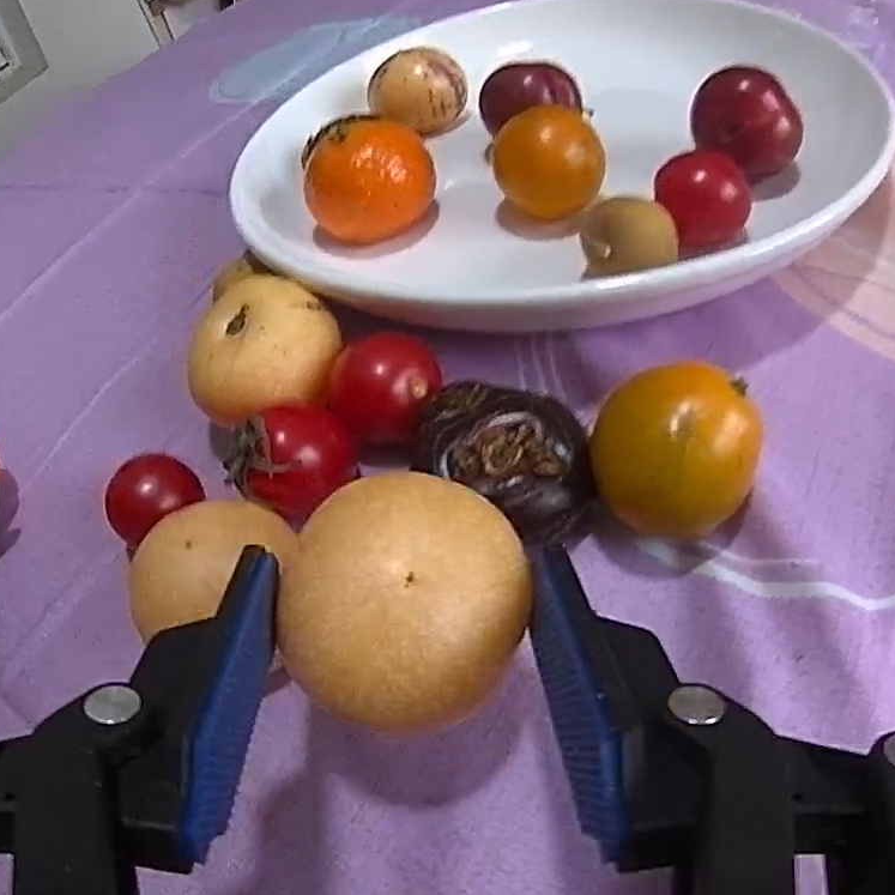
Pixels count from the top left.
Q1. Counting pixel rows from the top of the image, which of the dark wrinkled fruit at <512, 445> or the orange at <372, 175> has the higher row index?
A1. the dark wrinkled fruit

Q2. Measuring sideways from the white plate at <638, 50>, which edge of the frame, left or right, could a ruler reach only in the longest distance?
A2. left

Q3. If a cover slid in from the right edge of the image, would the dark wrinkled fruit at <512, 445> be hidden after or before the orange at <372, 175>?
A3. before

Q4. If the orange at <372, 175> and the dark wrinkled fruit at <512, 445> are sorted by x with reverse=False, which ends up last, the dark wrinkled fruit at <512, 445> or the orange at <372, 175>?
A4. the dark wrinkled fruit

